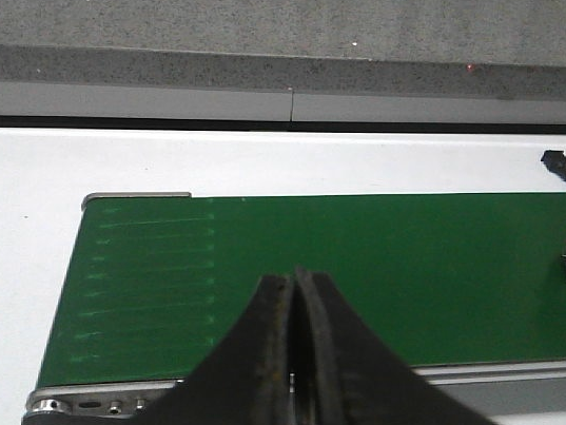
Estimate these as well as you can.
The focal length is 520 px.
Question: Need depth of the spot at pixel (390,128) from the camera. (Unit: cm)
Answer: 60.2

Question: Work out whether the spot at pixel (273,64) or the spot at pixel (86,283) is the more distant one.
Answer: spot at pixel (273,64)

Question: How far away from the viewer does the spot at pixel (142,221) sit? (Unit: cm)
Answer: 37.9

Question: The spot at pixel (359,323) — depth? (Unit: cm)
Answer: 8.9

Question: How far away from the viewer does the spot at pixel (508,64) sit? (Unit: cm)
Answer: 54.1

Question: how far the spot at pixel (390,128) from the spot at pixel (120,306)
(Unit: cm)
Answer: 38.8

